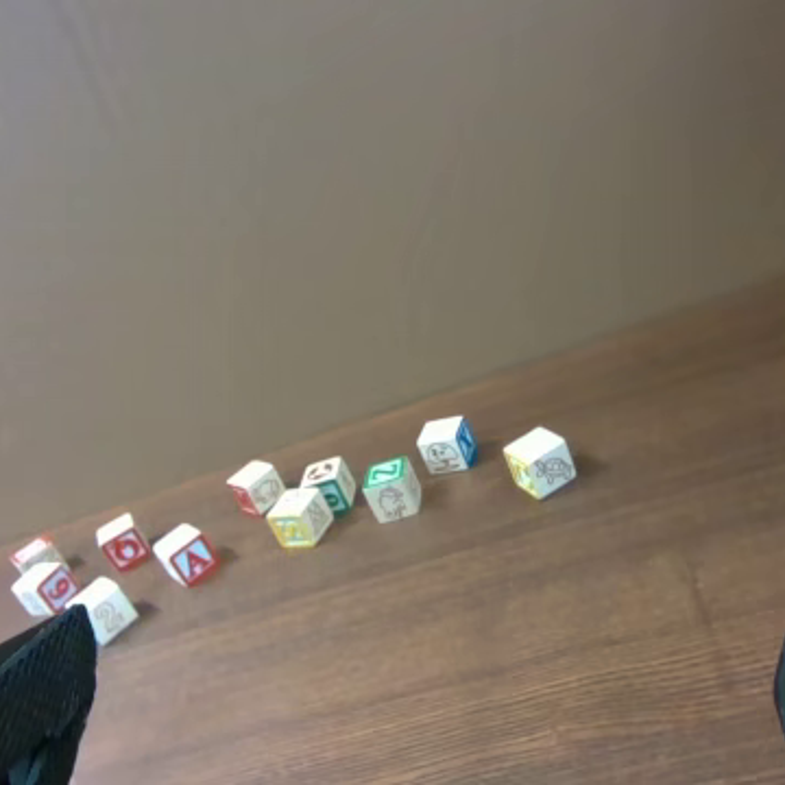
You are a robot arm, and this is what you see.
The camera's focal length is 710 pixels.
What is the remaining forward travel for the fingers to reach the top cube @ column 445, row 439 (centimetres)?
Estimated 36.7 cm.
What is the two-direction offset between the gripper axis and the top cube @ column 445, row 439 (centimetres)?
Move the gripper 0.4 cm to the right and 16.7 cm down.
